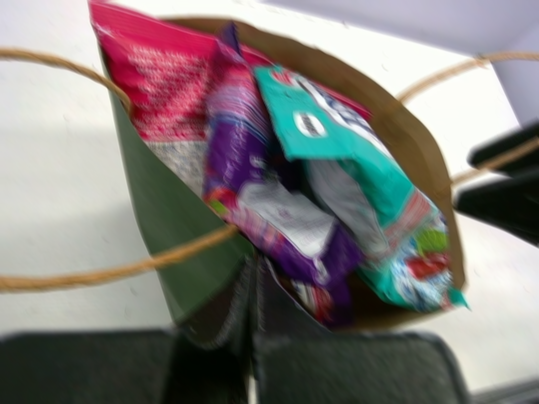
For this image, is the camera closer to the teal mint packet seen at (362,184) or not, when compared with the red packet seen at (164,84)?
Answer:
Yes
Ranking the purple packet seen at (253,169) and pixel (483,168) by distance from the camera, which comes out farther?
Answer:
Pixel (483,168)
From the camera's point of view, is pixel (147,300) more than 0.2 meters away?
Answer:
Yes
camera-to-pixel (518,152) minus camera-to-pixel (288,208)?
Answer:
0.060 meters
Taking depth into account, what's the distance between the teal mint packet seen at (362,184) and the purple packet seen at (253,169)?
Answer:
0.054 meters
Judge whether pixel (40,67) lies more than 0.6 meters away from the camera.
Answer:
No
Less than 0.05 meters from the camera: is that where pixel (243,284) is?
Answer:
No
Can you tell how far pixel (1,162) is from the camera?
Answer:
0.362 meters
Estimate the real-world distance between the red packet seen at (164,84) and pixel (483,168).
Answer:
0.204 meters
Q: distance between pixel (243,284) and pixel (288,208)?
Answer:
0.049 meters
